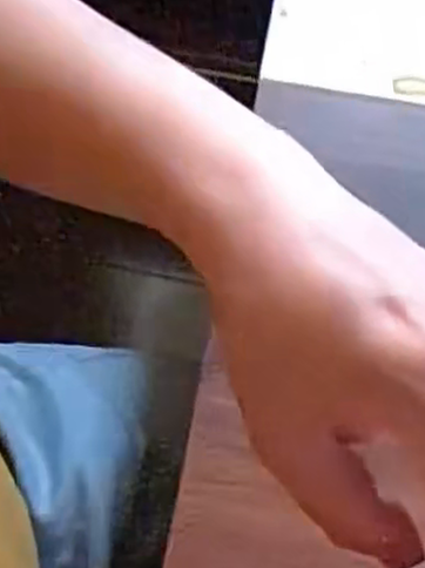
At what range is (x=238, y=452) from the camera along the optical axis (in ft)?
1.204

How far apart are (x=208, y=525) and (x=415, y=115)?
21.9 centimetres

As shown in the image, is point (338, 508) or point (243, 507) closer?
point (338, 508)

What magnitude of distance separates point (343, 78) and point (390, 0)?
0.175ft

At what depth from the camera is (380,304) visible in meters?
0.215

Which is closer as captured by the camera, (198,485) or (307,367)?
(307,367)

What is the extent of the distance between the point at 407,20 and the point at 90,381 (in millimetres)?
323

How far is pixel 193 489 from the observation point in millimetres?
362

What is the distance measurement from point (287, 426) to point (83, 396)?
37.6cm

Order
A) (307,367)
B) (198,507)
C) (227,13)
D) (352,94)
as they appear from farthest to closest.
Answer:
(227,13) > (352,94) > (198,507) > (307,367)

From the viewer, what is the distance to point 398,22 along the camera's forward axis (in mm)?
437

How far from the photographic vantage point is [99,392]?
0.602 m

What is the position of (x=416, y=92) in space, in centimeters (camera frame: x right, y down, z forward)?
(10.4, -9.8, 42.9)

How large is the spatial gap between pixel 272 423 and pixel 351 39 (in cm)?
26.3

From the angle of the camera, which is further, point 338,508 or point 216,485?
point 216,485

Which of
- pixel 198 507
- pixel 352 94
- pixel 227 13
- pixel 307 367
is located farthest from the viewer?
pixel 227 13

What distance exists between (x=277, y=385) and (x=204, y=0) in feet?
1.190

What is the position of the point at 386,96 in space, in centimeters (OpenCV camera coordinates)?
(8.9, -9.6, 43.0)

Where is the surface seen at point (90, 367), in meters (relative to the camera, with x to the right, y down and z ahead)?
(-0.085, 0.058, 0.611)

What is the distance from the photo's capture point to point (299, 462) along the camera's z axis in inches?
9.52

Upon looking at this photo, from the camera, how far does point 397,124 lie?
42.1 cm

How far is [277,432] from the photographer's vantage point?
0.242 m

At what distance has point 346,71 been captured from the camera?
0.432 m
